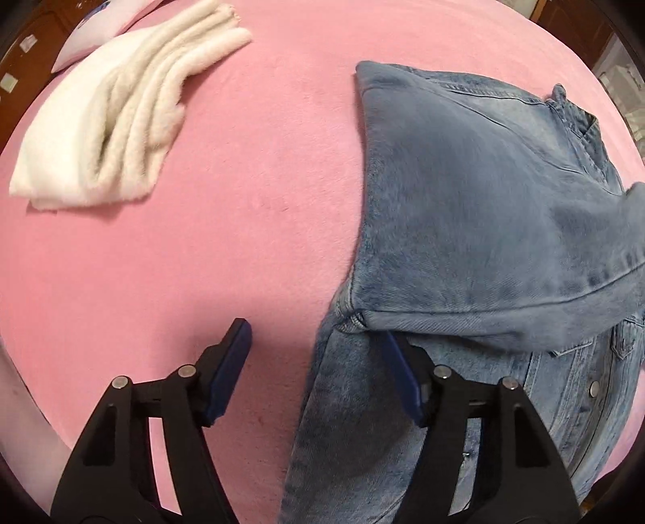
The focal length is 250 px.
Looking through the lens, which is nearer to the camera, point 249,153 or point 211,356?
point 211,356

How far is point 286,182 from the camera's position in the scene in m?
0.14

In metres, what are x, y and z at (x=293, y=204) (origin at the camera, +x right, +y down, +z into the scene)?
(-0.016, -0.032, 0.141)

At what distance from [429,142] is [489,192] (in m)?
0.05

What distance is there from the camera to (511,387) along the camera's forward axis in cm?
6.1

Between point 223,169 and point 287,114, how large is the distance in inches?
2.22

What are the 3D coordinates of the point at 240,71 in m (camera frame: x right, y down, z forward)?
(-0.066, -0.156, 0.153)

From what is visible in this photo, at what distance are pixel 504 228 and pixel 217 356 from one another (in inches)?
6.47

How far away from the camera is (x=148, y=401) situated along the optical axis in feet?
0.20

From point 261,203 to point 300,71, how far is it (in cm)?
11.3

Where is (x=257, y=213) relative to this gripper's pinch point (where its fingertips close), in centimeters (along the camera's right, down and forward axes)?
(-3.7, -6.2, 1.1)

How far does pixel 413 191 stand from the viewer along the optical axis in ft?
0.43

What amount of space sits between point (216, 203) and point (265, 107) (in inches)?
3.02

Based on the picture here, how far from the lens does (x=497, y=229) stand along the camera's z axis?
0.12 m

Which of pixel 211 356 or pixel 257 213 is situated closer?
pixel 211 356

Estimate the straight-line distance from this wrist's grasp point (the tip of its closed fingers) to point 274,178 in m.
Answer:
0.09

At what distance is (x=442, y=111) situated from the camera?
0.13 m

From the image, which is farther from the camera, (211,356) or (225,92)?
(225,92)

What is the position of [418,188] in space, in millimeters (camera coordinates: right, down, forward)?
(56, -41, 130)

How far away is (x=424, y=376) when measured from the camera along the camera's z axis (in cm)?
7.8

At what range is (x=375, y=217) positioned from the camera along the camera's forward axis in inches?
5.25

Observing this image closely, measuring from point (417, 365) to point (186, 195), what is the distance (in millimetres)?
166

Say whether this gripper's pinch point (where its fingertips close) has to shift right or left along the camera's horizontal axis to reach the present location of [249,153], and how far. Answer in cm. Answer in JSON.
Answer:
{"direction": "left", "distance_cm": 4.5}

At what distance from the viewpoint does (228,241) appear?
142mm
